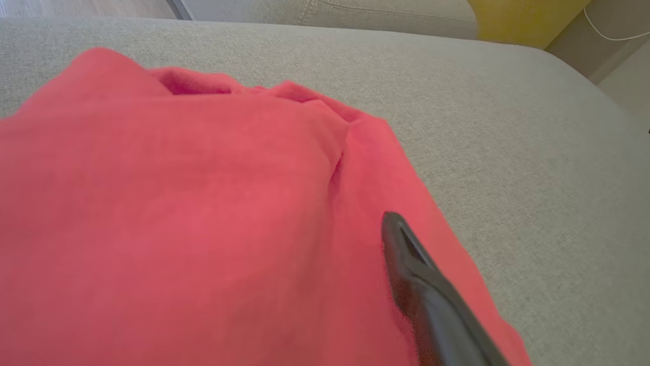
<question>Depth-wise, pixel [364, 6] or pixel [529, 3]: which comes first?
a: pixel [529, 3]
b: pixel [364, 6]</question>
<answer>b: pixel [364, 6]</answer>
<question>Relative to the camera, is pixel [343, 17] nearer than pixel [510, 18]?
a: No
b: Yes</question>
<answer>b: Yes</answer>
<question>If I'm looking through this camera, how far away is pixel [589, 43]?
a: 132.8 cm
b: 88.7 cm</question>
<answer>b: 88.7 cm</answer>
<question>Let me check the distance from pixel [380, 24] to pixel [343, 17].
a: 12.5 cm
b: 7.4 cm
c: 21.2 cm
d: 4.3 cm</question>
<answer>b: 7.4 cm</answer>
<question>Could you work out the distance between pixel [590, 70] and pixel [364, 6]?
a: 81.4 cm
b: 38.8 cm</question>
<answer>a: 81.4 cm</answer>
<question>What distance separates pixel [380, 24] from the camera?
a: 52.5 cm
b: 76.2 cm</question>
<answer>a: 52.5 cm</answer>
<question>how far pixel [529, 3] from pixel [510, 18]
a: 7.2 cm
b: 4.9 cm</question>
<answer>b: 4.9 cm</answer>
